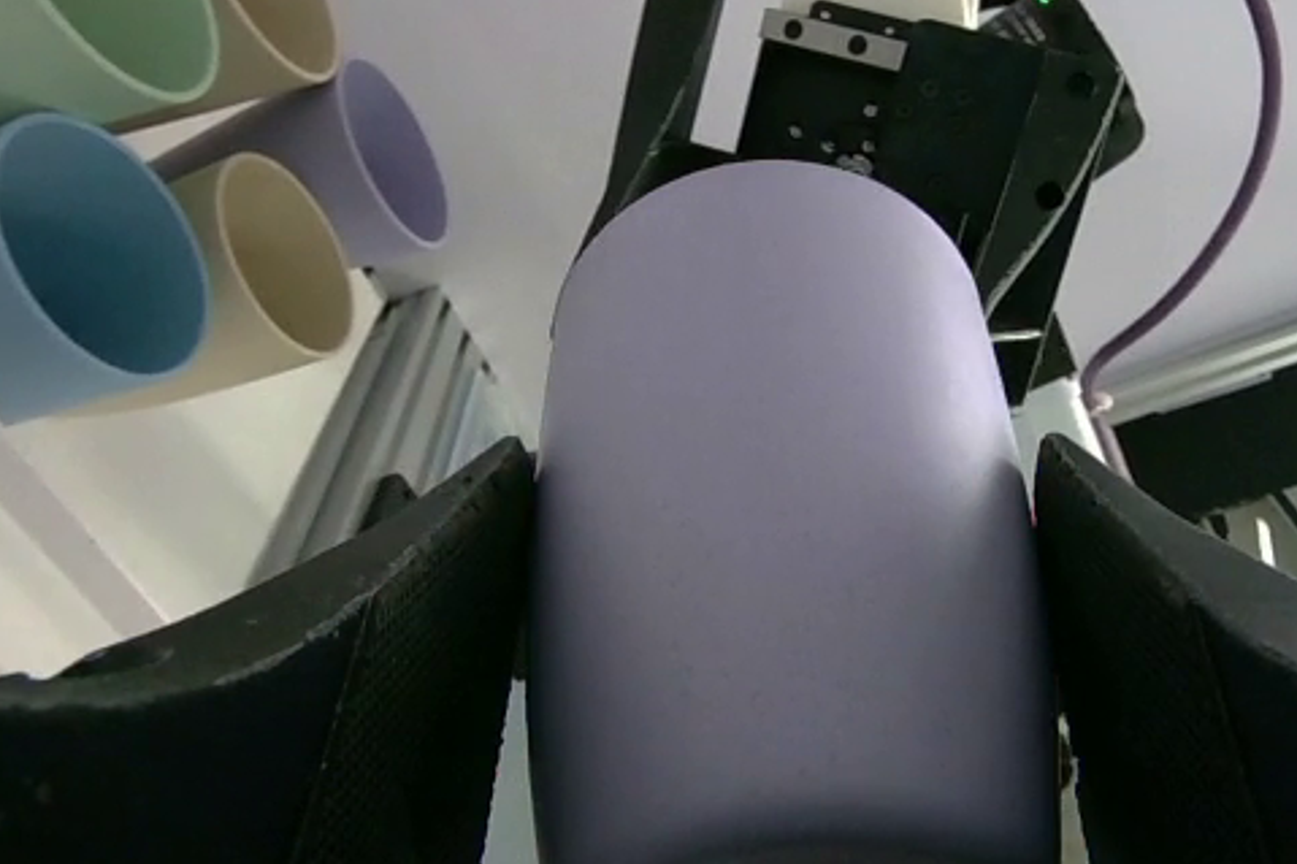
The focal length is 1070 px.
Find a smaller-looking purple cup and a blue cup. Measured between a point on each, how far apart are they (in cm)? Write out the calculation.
Smaller-looking purple cup: pixel (347, 134), depth ≈ 40.9 cm
Blue cup: pixel (58, 266), depth ≈ 31.8 cm
Difference across the image ≈ 7.5 cm
Depth difference = 40.9 − 31.8 = 9.1 cm
Total distance = √(difference across the image² + depth difference²) = √(7.5² + 9.1²) = 11.8 cm
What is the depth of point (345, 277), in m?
0.418
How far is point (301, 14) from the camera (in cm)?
42.5
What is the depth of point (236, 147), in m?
0.413
